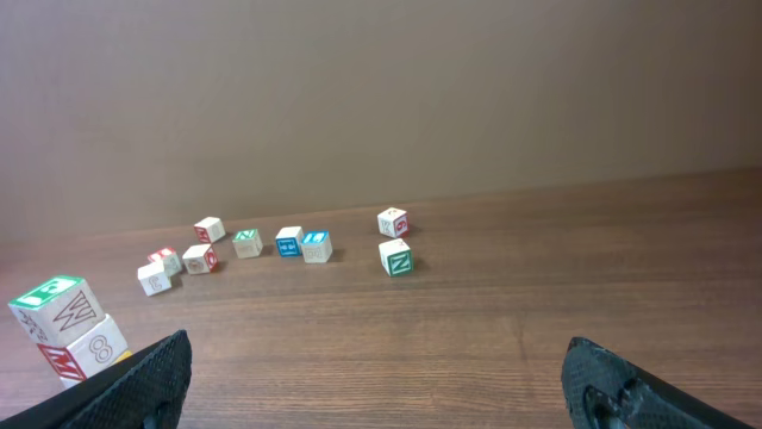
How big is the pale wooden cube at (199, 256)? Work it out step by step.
True size ≈ 4.1 cm
Endpoints: (196, 244), (203, 273)
Size in the image = sqrt((203 - 196)^2 + (273 - 244)^2) = 30 px
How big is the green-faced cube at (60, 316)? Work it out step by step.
True size ≈ 4.0 cm
Endpoints: (42, 283), (73, 340)
Size in the image = sqrt((73 - 42)^2 + (340 - 283)^2) = 65 px
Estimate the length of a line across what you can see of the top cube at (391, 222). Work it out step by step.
True size ≈ 4.1 cm
Endpoints: (378, 225), (408, 220)
Size in the image = sqrt((408 - 378)^2 + (225 - 220)^2) = 30 px
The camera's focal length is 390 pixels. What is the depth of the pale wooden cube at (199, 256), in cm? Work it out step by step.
Distance = focal length * true size / size in the image = 390 * 4.1 / 30 = 53.3 cm
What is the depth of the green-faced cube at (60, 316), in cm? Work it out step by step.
Distance = focal length * true size / size in the image = 390 * 4.0 / 65 = 24.0 cm
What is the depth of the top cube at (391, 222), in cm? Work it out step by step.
Distance = focal length * true size / size in the image = 390 * 4.1 / 30 = 53.3 cm
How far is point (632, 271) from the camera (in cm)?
39.7
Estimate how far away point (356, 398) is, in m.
0.31
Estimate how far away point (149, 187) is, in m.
0.68
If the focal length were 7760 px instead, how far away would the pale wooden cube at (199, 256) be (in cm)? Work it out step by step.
Distance = focal length * true size / size in the image = 7760 * 4.1 / 30 = 1060.5 cm
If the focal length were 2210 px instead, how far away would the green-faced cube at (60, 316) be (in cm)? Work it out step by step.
Distance = focal length * true size / size in the image = 2210 * 4.0 / 65 = 136.0 cm
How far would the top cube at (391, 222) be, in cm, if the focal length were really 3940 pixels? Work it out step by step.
Distance = focal length * true size / size in the image = 3940 * 4.1 / 30 = 538.5 cm
